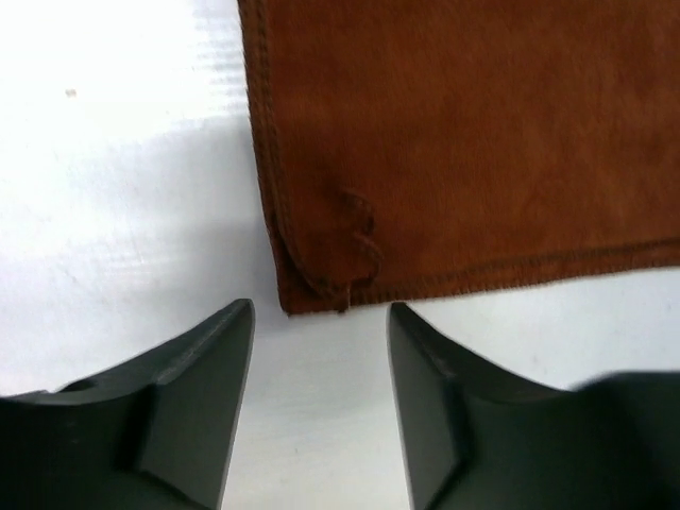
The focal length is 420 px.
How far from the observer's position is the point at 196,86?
0.147m

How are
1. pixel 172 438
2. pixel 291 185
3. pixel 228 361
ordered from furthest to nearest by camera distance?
pixel 291 185 → pixel 228 361 → pixel 172 438

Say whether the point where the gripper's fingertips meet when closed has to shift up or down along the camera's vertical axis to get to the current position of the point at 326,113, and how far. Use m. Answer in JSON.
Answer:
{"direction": "up", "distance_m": 0.074}

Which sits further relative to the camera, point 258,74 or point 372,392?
point 372,392

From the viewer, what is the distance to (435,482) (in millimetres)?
94

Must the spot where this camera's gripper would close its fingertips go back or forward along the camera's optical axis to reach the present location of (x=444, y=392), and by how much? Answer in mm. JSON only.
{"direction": "back", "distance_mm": 63}

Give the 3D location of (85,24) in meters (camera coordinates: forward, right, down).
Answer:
(0.131, -0.080, -0.075)

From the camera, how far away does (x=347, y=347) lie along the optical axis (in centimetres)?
19.4

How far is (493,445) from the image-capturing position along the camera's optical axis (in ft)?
0.198

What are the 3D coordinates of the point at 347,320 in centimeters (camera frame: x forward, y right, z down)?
(19.2, 0.5, 2.8)

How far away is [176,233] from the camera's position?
0.518 feet

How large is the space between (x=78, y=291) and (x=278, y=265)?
0.076m

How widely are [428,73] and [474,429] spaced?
14.6 centimetres

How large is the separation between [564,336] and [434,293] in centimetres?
8.6

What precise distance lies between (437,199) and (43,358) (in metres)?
0.173

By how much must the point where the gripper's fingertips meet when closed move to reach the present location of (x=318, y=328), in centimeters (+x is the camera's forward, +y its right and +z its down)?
(3.8, -0.4, 1.4)

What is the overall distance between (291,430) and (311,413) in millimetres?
13

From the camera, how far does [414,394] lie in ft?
0.390

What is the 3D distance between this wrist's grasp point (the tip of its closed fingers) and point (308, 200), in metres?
0.046

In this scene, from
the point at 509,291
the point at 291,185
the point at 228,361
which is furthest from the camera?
the point at 509,291

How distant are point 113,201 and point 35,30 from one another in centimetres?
5.6

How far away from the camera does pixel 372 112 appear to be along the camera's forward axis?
6.57 inches

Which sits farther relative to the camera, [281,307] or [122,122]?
[281,307]

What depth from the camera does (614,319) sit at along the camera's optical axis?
236 millimetres

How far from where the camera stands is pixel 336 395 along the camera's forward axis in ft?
0.651

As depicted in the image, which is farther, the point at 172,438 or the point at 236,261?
the point at 236,261

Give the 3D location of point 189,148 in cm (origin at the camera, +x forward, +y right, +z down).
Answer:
(15.1, -5.4, -4.0)
